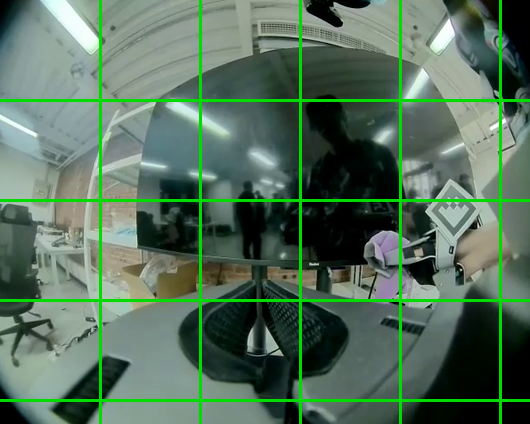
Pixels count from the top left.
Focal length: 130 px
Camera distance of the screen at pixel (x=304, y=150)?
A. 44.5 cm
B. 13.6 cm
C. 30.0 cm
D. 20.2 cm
C. 30.0 cm
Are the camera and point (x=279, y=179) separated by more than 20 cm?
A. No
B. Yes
B. Yes
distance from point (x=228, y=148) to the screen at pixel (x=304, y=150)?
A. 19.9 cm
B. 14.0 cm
A. 19.9 cm
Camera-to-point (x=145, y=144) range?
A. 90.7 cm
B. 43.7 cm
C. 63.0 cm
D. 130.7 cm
B. 43.7 cm
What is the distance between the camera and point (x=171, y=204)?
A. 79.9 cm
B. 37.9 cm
B. 37.9 cm
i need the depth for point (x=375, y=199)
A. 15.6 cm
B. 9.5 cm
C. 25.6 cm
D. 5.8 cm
C. 25.6 cm
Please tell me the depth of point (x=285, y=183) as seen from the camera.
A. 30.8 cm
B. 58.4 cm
A. 30.8 cm
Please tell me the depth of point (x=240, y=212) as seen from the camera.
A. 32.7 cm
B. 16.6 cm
A. 32.7 cm
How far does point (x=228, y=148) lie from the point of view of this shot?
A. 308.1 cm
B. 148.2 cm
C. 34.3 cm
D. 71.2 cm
C. 34.3 cm
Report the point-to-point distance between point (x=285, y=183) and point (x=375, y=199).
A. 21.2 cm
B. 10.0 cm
A. 21.2 cm
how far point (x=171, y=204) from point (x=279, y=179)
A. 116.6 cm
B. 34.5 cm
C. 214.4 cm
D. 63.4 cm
B. 34.5 cm
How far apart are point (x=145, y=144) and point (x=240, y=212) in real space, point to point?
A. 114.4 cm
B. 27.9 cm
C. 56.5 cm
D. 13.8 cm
C. 56.5 cm
